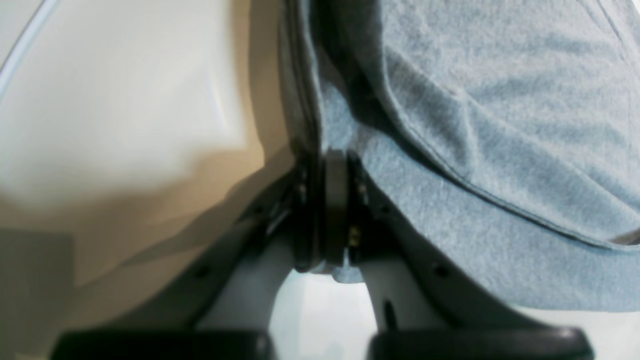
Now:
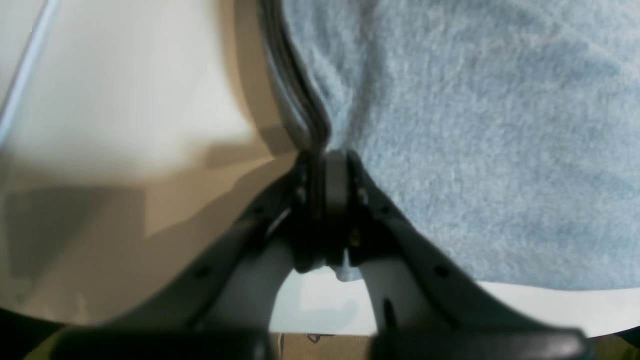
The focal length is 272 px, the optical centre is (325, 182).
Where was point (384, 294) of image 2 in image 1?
on the gripper
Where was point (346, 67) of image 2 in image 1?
hidden
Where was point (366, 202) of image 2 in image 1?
on the gripper
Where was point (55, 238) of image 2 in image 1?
out of view
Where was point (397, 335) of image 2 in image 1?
on the gripper
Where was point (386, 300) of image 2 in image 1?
on the gripper
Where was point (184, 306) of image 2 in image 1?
on the gripper
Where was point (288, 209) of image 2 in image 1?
on the gripper
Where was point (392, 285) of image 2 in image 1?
on the gripper
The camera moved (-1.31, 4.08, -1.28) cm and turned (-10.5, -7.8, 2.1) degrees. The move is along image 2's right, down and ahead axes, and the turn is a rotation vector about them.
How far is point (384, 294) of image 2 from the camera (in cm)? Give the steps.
Same point in image 1: it moves with the camera, so can't triangulate
Depth ≈ 7.8 cm
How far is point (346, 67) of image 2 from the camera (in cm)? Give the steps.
Same point in image 1: hidden, so can't triangulate
Depth ≈ 11.4 cm
